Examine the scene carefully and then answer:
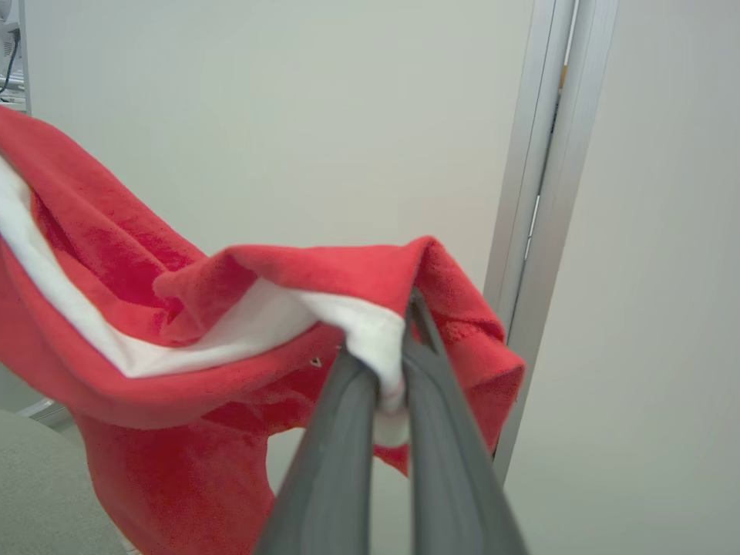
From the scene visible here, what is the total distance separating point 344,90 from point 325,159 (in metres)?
0.083

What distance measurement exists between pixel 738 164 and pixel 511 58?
0.226 meters

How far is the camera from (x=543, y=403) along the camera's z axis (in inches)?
16.57

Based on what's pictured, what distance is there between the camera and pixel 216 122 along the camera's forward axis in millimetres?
545

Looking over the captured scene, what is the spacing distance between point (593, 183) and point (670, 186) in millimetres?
65

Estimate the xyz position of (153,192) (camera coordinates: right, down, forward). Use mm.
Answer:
(-351, -139, 633)

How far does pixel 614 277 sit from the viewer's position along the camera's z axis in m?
0.364

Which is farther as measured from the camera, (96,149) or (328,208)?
(96,149)

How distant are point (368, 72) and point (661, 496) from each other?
0.574 metres

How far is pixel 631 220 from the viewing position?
34.8 centimetres

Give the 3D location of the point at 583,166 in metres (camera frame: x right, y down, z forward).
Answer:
(0.209, -0.109, 0.355)

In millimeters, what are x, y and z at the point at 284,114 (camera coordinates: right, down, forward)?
(-110, -211, 492)

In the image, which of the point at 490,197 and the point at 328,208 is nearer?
the point at 490,197

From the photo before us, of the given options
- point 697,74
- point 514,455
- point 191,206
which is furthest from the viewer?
point 191,206

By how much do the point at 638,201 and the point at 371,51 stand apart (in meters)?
0.325

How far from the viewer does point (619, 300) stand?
0.366 meters

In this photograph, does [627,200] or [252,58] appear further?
[252,58]

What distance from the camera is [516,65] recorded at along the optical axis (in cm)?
36.3

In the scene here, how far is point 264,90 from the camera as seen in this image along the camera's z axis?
19.62 inches

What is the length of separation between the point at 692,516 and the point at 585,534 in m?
0.116

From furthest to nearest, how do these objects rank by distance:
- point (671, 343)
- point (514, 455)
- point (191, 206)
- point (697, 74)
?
1. point (191, 206)
2. point (514, 455)
3. point (671, 343)
4. point (697, 74)

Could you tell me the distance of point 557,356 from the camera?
404 mm

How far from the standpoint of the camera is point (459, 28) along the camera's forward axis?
1.243ft
